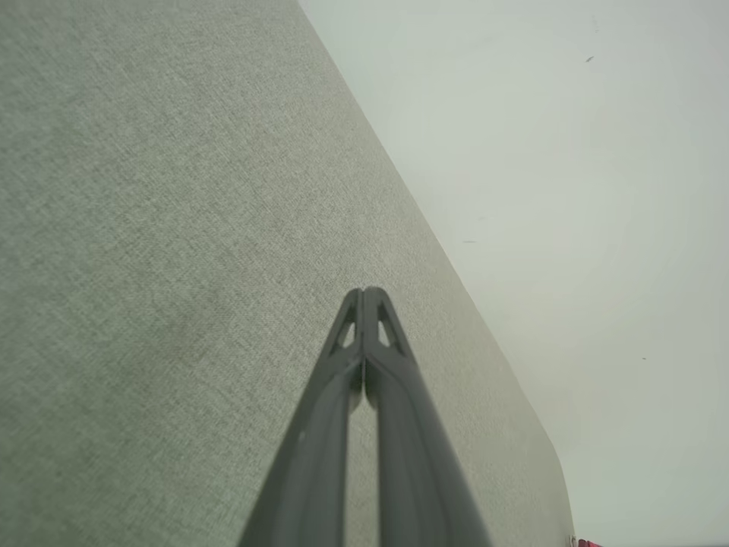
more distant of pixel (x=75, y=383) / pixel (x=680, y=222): pixel (x=680, y=222)
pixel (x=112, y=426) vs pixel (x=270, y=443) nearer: pixel (x=112, y=426)
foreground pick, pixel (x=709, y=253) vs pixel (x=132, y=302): pixel (x=132, y=302)
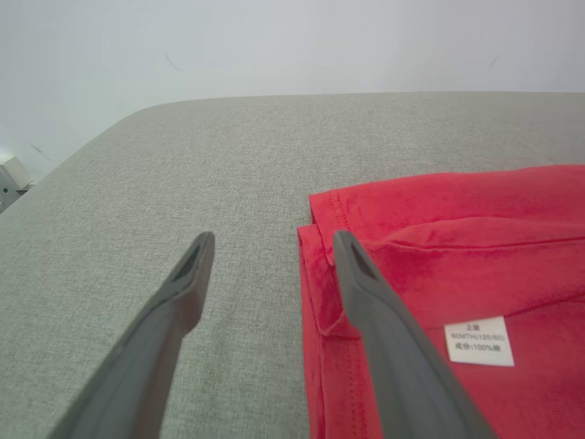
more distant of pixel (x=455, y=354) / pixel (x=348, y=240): pixel (x=455, y=354)
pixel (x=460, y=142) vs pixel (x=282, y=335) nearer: pixel (x=282, y=335)
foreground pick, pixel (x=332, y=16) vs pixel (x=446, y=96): pixel (x=446, y=96)
